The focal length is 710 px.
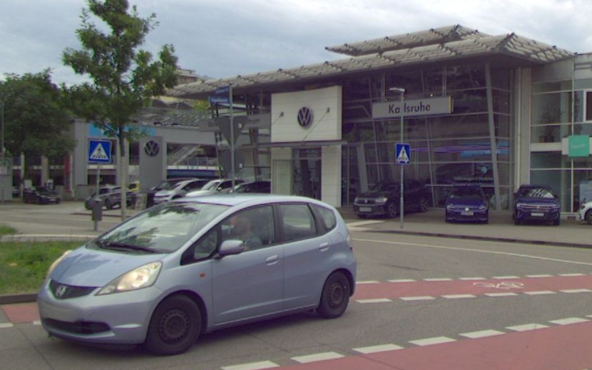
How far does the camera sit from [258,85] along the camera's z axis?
136 ft

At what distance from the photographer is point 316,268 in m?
8.36

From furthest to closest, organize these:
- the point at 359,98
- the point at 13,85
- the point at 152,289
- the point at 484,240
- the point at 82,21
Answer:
the point at 13,85 → the point at 359,98 → the point at 484,240 → the point at 82,21 → the point at 152,289

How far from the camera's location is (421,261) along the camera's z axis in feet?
50.5

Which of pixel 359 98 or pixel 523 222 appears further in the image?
pixel 359 98

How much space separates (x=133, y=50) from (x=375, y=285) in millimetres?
7029

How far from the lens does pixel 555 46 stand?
29671mm

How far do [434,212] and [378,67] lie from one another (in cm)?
734

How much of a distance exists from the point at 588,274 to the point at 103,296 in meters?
9.40

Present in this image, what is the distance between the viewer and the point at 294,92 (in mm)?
39340

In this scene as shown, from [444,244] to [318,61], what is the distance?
1762 centimetres

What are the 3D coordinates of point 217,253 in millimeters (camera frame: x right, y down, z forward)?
(-778, 664, 7254)

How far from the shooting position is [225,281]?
7.22m

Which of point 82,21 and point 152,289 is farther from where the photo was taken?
point 82,21

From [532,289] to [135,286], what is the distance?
6.78 metres

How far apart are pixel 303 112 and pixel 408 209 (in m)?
9.14

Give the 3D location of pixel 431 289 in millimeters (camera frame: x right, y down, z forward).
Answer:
(2144, 1574, 10953)

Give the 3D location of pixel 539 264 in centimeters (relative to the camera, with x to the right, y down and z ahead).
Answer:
(516, 161, 1461)

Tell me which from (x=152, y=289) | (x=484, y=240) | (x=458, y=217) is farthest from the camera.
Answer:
(x=458, y=217)

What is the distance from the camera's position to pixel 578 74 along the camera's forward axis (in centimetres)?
3074

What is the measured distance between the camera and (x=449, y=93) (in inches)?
1563

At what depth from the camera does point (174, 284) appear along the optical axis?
266 inches

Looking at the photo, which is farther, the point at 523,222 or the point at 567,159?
the point at 567,159
